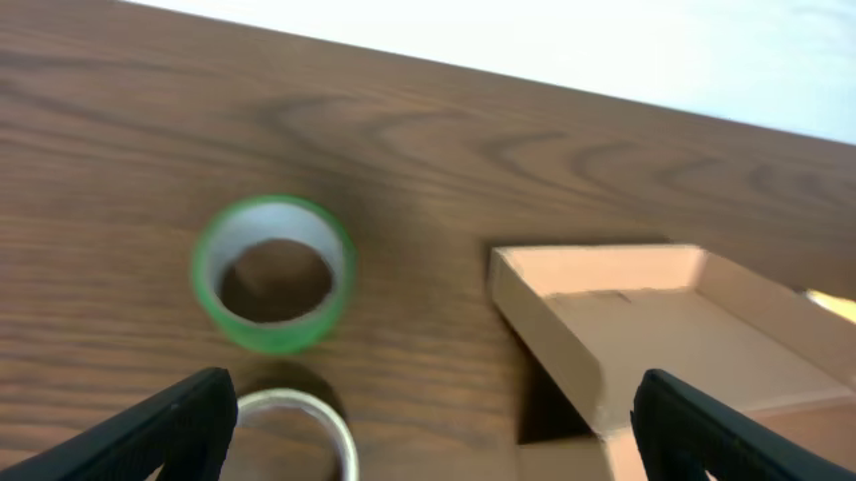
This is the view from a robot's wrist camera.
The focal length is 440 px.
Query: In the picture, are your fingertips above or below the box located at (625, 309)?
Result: below
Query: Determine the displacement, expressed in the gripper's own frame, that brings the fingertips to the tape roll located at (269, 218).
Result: left 106 mm, down 40 mm and forward 192 mm
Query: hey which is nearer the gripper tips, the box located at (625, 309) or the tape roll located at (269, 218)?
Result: tape roll
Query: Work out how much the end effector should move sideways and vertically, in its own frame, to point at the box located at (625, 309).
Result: right 150 mm and down 122 mm
